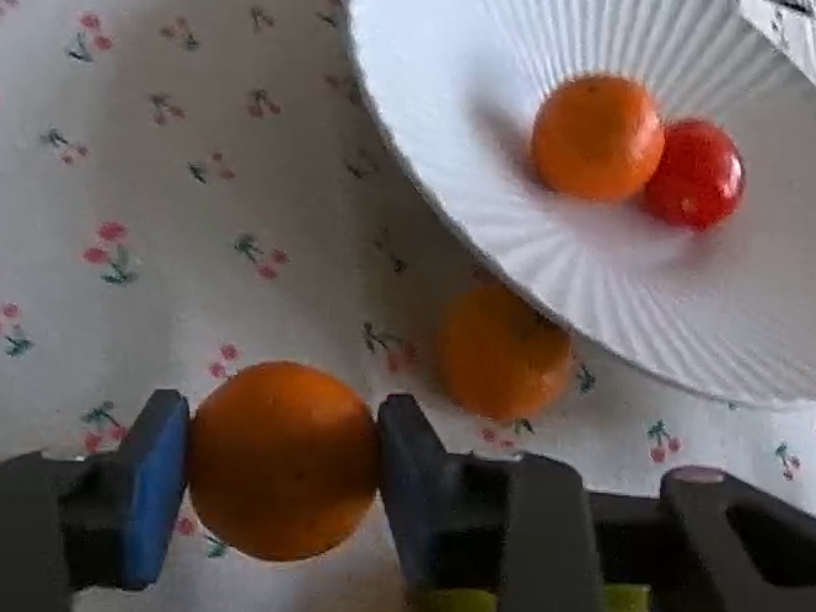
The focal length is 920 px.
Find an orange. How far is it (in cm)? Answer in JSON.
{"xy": [279, 445], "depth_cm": 13.5}
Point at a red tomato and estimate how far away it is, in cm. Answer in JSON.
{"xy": [696, 184], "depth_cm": 27.8}
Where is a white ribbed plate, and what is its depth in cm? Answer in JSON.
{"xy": [477, 6], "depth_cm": 30.7}
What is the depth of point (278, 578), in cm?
18.4
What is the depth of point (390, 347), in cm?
23.2
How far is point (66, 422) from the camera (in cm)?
19.6
